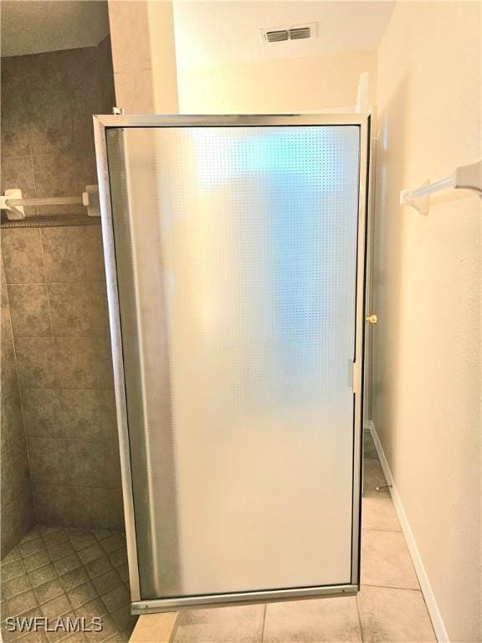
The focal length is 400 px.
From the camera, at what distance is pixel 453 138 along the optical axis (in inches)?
50.7

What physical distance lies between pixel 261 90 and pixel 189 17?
0.73 meters

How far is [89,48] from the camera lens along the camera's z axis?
6.14 feet

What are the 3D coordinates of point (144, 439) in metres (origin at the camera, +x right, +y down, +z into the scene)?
(-0.34, 0.41, 1.37)

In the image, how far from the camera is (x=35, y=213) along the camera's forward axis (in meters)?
2.01

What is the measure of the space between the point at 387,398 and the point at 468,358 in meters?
1.23

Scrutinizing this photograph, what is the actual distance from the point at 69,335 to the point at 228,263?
1223mm

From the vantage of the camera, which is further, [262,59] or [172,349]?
[262,59]

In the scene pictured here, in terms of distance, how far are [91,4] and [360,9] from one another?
133cm

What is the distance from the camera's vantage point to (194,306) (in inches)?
51.6

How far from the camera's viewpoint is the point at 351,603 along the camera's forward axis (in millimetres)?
1594

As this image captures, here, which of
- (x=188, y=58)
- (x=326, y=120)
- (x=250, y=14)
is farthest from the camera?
(x=188, y=58)

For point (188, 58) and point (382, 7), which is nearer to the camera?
point (382, 7)

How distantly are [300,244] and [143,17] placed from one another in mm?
932

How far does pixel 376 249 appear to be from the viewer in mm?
2588

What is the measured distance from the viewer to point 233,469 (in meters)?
1.40

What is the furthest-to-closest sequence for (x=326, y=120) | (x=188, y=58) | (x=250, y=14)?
(x=188, y=58)
(x=250, y=14)
(x=326, y=120)

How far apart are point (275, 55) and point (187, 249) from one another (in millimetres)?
1949

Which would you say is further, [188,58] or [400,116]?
[188,58]

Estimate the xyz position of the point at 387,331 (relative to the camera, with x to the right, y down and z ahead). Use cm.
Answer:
(87, 6, 233)

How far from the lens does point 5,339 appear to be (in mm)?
2113

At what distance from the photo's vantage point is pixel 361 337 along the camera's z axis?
4.36 feet

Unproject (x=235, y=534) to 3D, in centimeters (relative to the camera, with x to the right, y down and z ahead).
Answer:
(-2, 77, 144)
